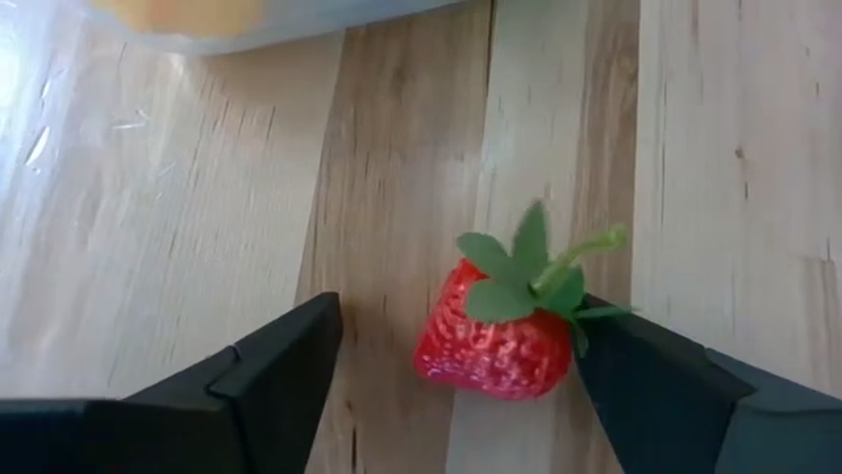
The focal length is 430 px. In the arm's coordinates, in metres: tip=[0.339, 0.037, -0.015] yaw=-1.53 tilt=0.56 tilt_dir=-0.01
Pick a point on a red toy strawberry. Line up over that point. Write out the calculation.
Red toy strawberry: pixel (495, 348)
Spot straight below the gripper: (463, 315)
Gap right in the image ≈ 0.004 m
Gap up in the image ≈ -0.007 m
Image right, in the arm's axes = (cos(yaw), sin(yaw)) = (cos(-1.53), sin(-1.53)) = (0.041, -0.999)
Image up, in the arm's axes = (-sin(yaw), cos(yaw)) = (0.999, 0.041)
Move = gap right * image right + gap up * image up = 0.004 * (0.041, -0.999) + (-0.007) * (0.999, 0.041) = (-0.007, -0.004) m
New position = tip + move = (0.339, 0.037) + (-0.007, -0.004) = (0.332, 0.033) m
Length of the move = sqrt((-0.007)^2 + (-0.004)^2) = 0.008 m
Lined up already (within 0.02 m)? 0.008 < 0.02, so yes
